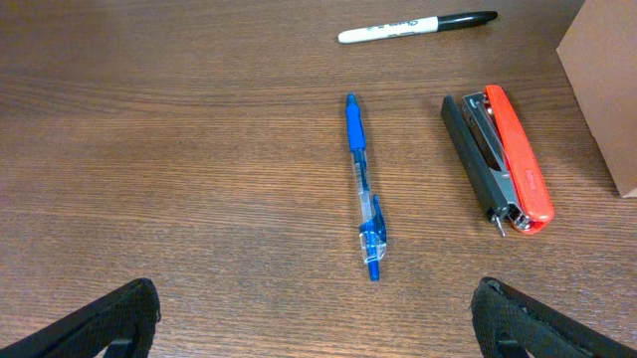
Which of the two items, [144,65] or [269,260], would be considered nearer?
[269,260]

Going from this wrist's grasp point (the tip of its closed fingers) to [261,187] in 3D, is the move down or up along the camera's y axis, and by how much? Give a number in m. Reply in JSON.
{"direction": "up", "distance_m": 0.028}

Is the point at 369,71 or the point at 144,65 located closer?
the point at 369,71

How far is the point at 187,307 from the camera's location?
0.643 ft

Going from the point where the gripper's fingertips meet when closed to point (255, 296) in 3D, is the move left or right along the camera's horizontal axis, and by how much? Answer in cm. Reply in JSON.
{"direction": "left", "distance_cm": 3.8}

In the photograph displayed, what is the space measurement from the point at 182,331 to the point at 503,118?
0.784 feet

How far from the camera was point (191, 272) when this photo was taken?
20.7 centimetres

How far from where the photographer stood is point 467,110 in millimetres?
221

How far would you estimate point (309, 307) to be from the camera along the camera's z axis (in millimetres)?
186

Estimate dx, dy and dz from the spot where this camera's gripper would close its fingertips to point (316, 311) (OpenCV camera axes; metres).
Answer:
(-0.001, 0.042, 0.089)

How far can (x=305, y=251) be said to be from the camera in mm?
204

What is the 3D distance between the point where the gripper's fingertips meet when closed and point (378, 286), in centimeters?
10.2

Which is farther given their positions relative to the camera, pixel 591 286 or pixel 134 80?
pixel 134 80

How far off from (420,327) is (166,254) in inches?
6.52

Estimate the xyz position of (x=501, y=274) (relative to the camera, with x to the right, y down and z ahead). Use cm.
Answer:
(10.2, 5.4, 18.0)

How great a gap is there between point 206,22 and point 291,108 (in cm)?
17.2

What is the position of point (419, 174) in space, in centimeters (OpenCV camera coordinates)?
(6.8, -0.3, 21.9)

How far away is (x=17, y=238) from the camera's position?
0.790ft

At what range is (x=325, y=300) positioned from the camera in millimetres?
187

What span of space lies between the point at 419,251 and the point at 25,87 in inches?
16.61

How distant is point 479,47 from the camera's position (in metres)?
0.271

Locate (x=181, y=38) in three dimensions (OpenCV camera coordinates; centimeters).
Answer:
(-14.7, -15.0, 34.1)

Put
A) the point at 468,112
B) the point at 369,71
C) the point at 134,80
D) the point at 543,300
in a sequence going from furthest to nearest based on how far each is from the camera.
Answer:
1. the point at 134,80
2. the point at 369,71
3. the point at 468,112
4. the point at 543,300

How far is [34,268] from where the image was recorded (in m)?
0.226

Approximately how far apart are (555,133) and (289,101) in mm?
198

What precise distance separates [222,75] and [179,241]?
16.1 centimetres

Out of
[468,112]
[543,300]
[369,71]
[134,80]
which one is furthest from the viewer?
[134,80]
